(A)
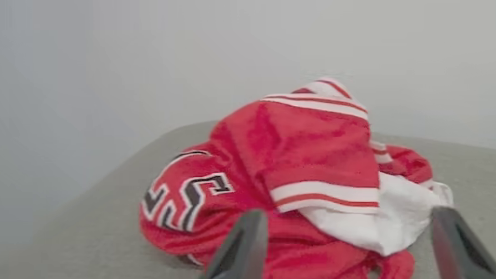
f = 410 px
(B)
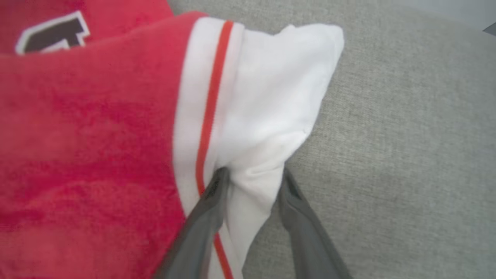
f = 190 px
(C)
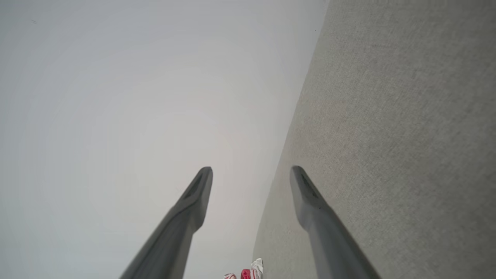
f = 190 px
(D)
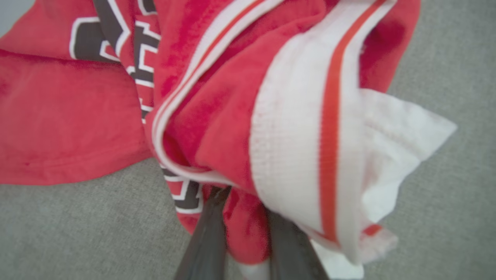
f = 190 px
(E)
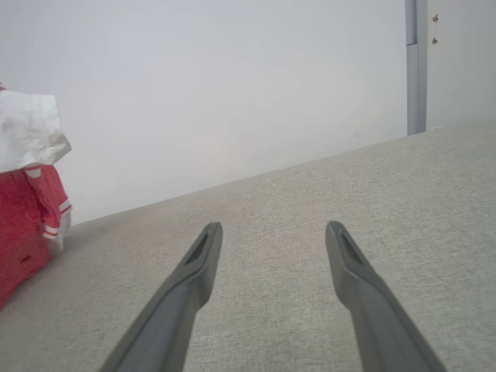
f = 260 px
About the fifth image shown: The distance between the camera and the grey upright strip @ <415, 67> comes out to 48 centimeters.
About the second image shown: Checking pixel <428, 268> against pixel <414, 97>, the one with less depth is pixel <428, 268>.
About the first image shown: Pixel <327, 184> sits 25 centimeters from the camera.
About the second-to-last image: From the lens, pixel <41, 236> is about 13 centimeters away.
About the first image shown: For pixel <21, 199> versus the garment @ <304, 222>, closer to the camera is the garment @ <304, 222>.
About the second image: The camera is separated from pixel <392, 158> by 13 centimeters.
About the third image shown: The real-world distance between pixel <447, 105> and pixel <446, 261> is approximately 10 centimeters.
